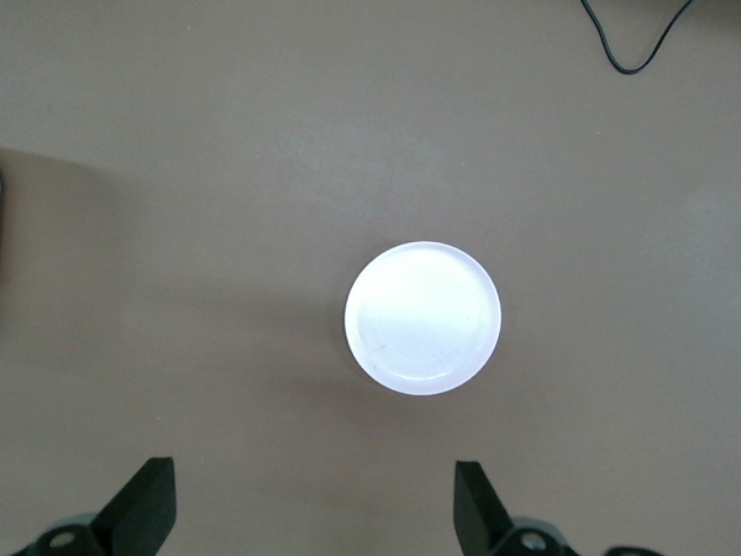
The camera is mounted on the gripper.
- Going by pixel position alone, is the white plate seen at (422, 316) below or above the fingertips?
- The white plate seen at (422, 316) appears above the fingertips in the camera image.
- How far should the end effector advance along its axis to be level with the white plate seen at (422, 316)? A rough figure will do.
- Roughly 41 centimeters.
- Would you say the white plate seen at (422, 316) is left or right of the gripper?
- Hmm, right.
